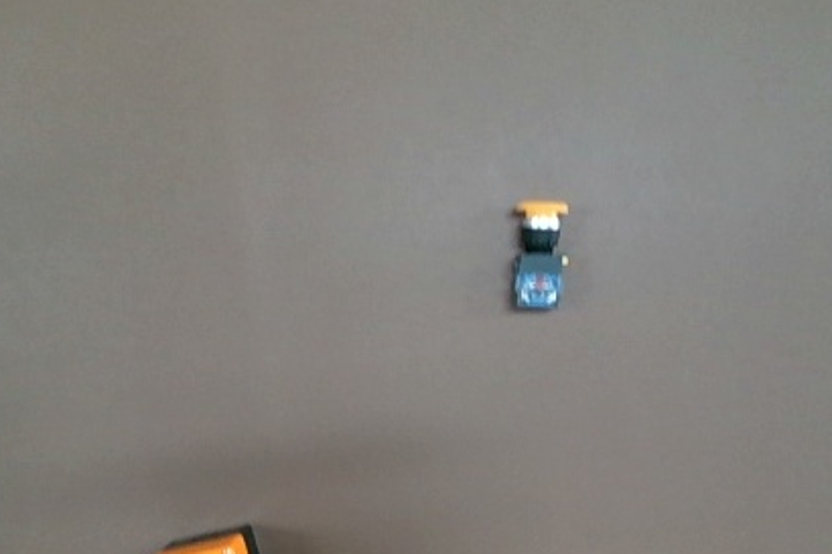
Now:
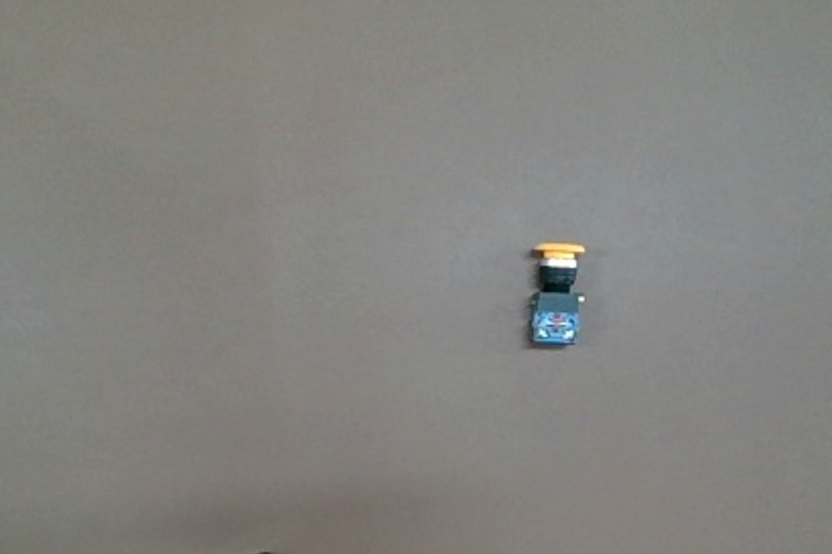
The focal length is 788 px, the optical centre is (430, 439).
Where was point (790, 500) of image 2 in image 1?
[777, 462]
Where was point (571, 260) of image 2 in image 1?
[554, 220]
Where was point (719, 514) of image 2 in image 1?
[706, 478]
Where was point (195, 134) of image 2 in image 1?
[160, 91]
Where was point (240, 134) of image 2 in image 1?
[207, 91]
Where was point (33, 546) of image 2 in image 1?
[9, 522]
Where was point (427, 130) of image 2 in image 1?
[403, 84]
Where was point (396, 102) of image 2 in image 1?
[370, 54]
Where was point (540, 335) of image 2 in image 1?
[523, 299]
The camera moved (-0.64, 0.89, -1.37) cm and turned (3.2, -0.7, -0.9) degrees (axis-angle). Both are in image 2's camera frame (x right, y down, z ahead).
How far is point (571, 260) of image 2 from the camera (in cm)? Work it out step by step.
Same point in image 1: (554, 220)
Lens distortion: small
With the camera's turn undone = (554, 220) rotated by (-3.2, 0.7, 0.9) degrees = (565, 268)
Parallax in y = 268 − 260 = 8 px, too small to triangulate
Estimated depth ≈ 60.9 cm
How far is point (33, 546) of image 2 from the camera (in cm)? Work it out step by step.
Same point in image 1: (9, 522)
Lens distortion: small
With the camera's turn undone = (9, 522) rotated by (-3.2, 0.7, 0.9) degrees = (17, 560)
Parallax in x = 17 − 33 = -16 px
Pixels from centre = 17 − 430 = -413 px
Depth = (focal length × move right − pixels from centre × move ahead) / parallax = (788 × (-0.64) − (-413) × (-1.37)) / (-16) = (-504.32 − 565.81) / (-16) = -1070.13 / (-16) = 66.9 cm
